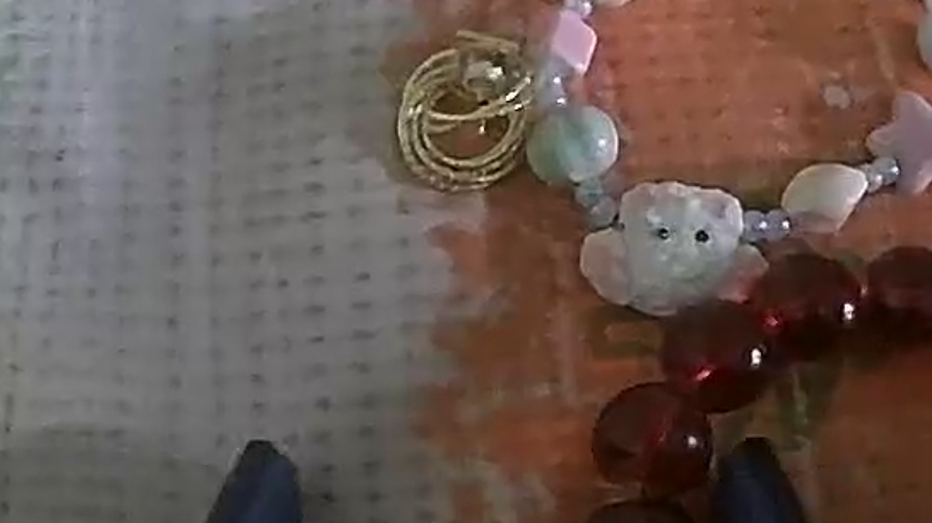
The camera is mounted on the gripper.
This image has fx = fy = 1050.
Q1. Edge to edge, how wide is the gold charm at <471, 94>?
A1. 1.7 cm

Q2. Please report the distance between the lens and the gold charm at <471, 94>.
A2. 13.8 cm

